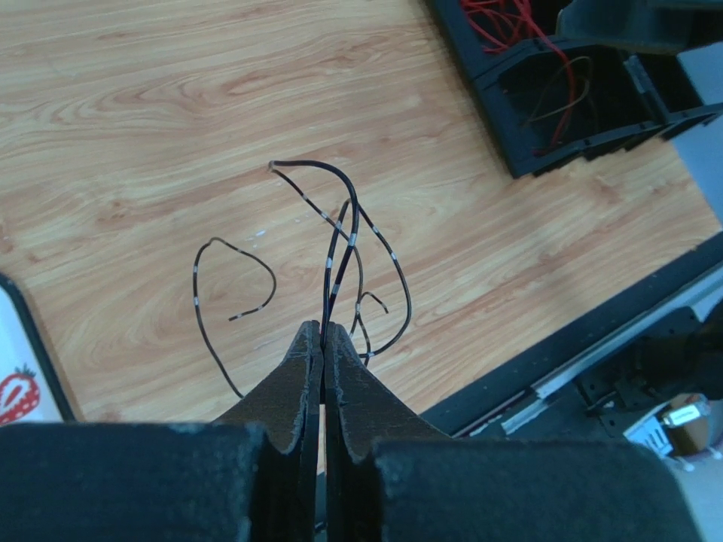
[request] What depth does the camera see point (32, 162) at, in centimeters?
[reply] The camera is 38.8 centimeters from point (32, 162).
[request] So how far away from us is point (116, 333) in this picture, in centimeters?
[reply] Somewhere near 37.6 centimeters.
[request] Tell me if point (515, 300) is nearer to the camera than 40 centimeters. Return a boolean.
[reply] false
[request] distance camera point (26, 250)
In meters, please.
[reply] Looks like 0.369 meters.
